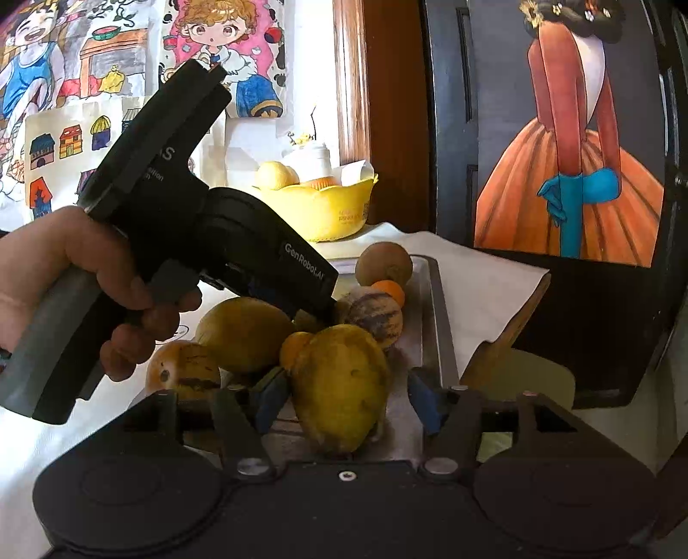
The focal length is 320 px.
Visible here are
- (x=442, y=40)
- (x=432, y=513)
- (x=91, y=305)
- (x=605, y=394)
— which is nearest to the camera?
(x=432, y=513)

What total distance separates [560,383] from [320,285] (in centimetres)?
59.0

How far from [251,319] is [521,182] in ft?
2.365

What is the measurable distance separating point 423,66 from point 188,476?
81.8 centimetres

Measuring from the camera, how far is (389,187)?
62.5 cm

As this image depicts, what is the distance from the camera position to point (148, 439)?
0.056 metres

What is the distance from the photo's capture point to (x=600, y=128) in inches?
20.83

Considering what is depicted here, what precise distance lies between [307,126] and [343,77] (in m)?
0.124

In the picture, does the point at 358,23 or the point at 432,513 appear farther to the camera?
the point at 358,23

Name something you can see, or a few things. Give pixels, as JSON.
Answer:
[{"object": "yellow mango", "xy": [344, 382]}]

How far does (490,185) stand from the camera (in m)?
0.683

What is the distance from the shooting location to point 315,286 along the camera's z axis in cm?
16.4

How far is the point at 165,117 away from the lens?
10.2cm

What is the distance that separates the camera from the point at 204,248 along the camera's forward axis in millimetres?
142

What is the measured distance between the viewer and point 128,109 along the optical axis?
0.347 m

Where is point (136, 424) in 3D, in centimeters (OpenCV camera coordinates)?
(-5.5, 3.4, 6.6)

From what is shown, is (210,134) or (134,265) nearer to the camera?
(134,265)

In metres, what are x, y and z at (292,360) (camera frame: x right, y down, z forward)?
(-0.034, 0.039, 0.193)
